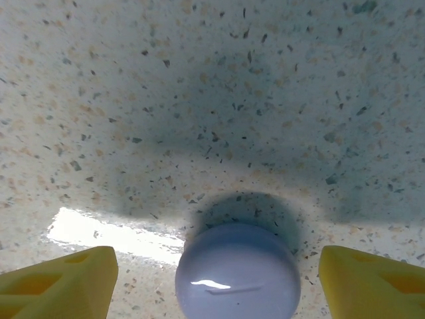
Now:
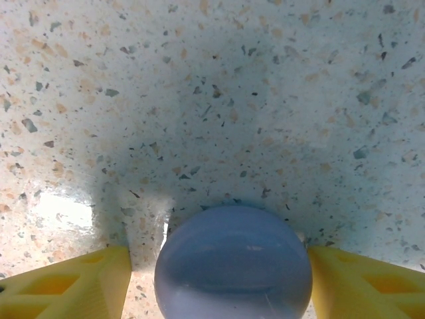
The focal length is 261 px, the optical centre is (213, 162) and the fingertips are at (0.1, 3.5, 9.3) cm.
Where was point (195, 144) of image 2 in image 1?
[200, 176]
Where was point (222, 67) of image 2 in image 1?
[218, 119]
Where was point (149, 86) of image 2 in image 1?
[164, 135]
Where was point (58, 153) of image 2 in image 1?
[96, 185]
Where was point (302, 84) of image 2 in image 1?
[280, 129]
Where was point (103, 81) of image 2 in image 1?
[130, 132]
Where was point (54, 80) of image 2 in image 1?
[95, 132]
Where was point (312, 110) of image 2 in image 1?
[290, 148]
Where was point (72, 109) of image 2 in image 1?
[107, 153]
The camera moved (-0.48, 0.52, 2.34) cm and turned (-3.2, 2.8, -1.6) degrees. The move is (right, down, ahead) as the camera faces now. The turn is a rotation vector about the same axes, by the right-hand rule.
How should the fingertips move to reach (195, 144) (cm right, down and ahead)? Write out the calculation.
Same point in image 1: (200, 176)
Lens distortion: small
With the camera's turn undone = (200, 176) rotated by (3.2, -2.8, 1.6) degrees = (187, 161)
Parallax in y = 161 - 144 = 17 px
Pixels from centre = 161 - 162 = -1 px
Depth = (focal length · move down - pixels from centre · move ahead) / parallax = (261 · 0.52 - (-1) · 2.34) / 17 = (135.72 - (-2.34)) / 17 = 138.06 / 17 = 8.1 cm
Right of the camera = (x - centre x) · depth / focal length = (195 - 213) · 8.1 / 261 = -0.6 cm
Down from the camera = (y - centre y) · depth / focal length = (144 - 162) · 8.1 / 261 = -0.6 cm
Offset = (right, down, depth) - fingertips = (-0.6, -0.6, 8.1) - (0.1, 3.5, 9.3) = (-0.7, -4.1, -1.2) cm
Is that point where the fingertips would close? no
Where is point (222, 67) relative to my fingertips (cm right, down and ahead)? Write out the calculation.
Same point in image 1: (218, 119)
Lens distortion: small
With the camera's turn undone = (218, 119) rotated by (3.2, -2.8, 1.6) degrees = (207, 104)
Parallax in y = 104 - 67 = 37 px
Pixels from centre = 104 - 162 = -58 px
Depth = (focal length · move down - pixels from centre · move ahead) / parallax = (261 · 0.52 - (-58) · 2.34) / 37 = (135.72 - (-135.72)) / 37 = 271.44 / 37 = 7.3 cm
Right of the camera = (x - centre x) · depth / focal length = (222 - 213) · 7.3 / 261 = 0.3 cm
Down from the camera = (y - centre y) · depth / focal length = (67 - 162) · 7.3 / 261 = -2.7 cm
Offset = (right, down, depth) - fingertips = (0.3, -2.7, 7.3) - (0.1, 3.5, 9.3) = (0.2, -6.2, -2.0) cm
Is that point where the fingertips would close? no
